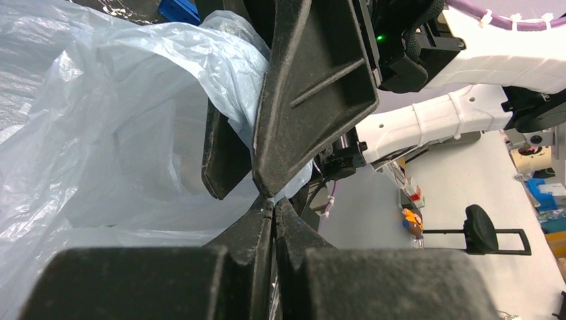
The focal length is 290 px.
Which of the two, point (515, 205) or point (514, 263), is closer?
point (514, 263)

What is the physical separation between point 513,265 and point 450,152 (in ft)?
3.72

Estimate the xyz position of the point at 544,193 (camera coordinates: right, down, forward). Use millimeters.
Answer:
(2014, 228, 2152)

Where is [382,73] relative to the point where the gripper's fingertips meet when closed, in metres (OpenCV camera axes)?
(0.090, -0.093, 0.091)

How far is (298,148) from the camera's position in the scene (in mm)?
116

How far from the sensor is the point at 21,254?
0.796 ft

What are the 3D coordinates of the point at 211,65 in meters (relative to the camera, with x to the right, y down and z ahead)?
(-0.028, -0.040, 0.120)

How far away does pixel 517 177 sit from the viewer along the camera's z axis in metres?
2.22

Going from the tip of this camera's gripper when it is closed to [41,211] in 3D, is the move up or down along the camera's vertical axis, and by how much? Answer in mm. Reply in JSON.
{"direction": "down", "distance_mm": 26}

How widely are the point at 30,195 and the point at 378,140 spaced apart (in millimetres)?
424

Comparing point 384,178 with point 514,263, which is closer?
point 384,178

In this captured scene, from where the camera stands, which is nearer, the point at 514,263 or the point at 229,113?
the point at 229,113

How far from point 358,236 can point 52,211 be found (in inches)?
21.26

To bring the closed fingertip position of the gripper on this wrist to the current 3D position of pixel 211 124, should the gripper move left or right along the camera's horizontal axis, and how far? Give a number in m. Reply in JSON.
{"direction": "left", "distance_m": 0.026}

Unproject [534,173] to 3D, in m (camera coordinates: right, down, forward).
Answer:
(2.074, 0.087, 2.302)

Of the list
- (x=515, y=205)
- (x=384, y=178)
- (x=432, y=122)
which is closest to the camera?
(x=432, y=122)

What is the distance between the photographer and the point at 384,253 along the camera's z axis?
0.03 metres

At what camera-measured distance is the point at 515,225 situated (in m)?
2.02

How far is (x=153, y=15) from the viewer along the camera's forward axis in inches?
17.56

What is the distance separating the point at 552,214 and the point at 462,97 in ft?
7.89

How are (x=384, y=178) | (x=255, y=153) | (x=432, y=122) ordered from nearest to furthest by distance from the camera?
(x=255, y=153), (x=432, y=122), (x=384, y=178)

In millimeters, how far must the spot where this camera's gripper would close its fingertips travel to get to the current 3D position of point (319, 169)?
349

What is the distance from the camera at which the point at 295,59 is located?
117mm

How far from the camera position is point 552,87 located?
1.054 feet

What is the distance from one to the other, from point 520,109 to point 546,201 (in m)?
2.46

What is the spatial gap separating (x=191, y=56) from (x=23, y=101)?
0.910ft

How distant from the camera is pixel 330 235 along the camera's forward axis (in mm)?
557
